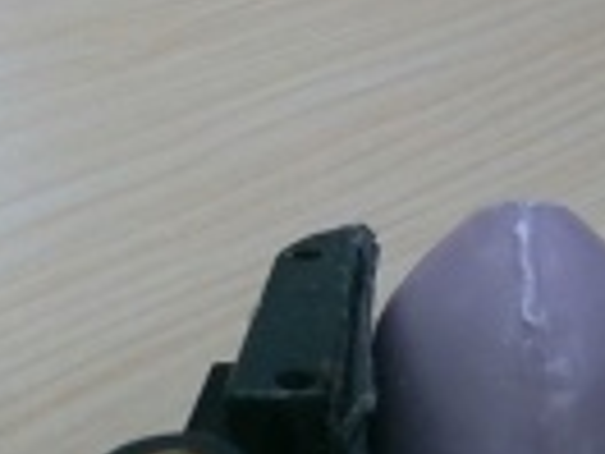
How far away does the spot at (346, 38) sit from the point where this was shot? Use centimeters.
39.0 centimeters

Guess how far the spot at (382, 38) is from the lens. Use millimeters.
391 millimeters

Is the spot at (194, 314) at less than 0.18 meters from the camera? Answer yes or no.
no

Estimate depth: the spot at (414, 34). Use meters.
0.393 meters

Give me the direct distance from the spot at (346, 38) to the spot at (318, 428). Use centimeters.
32.8 centimeters

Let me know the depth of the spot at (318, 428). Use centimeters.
7.4 centimeters

